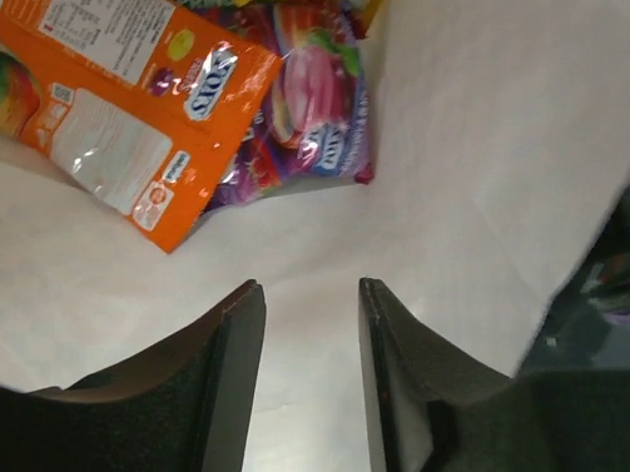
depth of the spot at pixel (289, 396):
33.7 centimetres
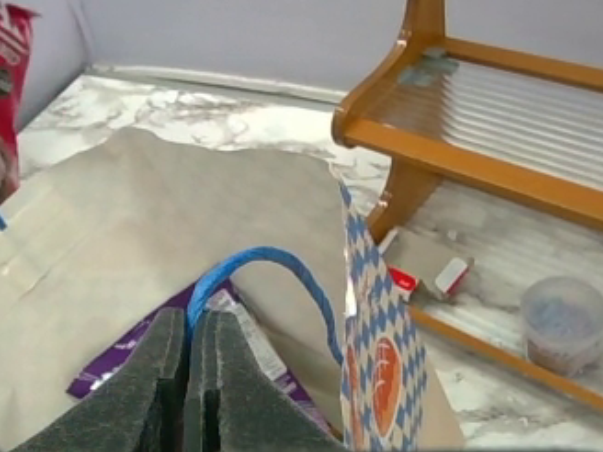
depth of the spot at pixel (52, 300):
43.6 centimetres
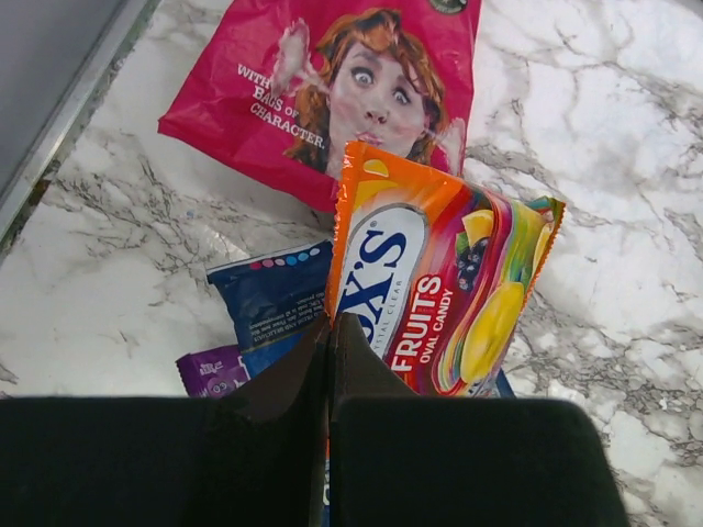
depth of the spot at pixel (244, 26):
19.6 centimetres
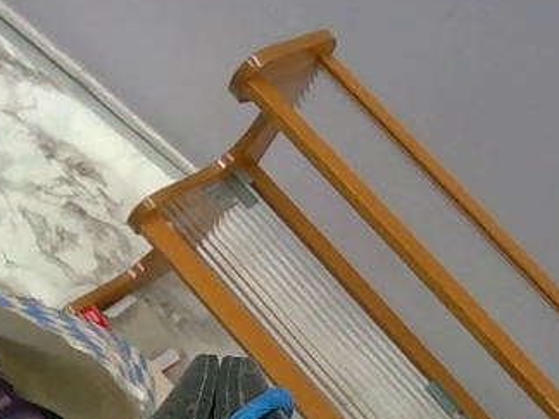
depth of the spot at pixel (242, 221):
58.2 centimetres
